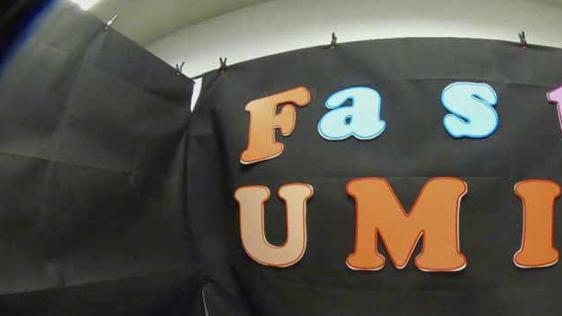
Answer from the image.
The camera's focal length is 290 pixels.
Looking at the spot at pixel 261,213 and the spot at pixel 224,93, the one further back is the spot at pixel 224,93.
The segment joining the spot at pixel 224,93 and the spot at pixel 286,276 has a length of 94.7 cm.
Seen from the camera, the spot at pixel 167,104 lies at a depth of 127.3 cm.
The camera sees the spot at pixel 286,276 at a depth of 91.1 cm.
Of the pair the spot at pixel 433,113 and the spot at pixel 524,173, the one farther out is the spot at pixel 433,113.
